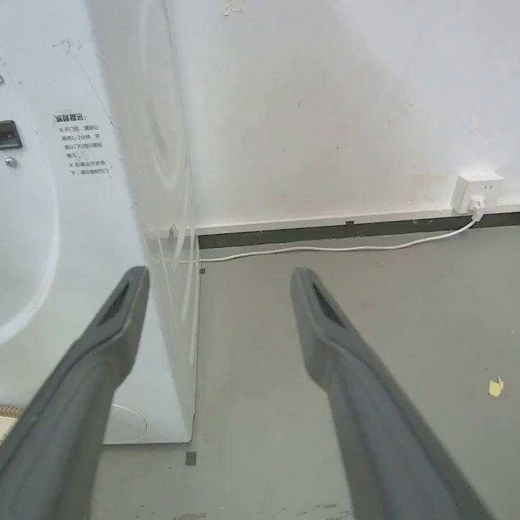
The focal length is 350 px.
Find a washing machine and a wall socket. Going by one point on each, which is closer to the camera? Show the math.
Washing machine: pixel (37, 199), depth: about 30.6 cm
Wall socket: pixel (480, 183), depth: about 81.7 cm
Compare the depths: 30.6 < 81.7
Closer: washing machine
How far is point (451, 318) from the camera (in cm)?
68.3
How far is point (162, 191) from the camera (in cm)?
41.6
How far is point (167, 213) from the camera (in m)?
0.437
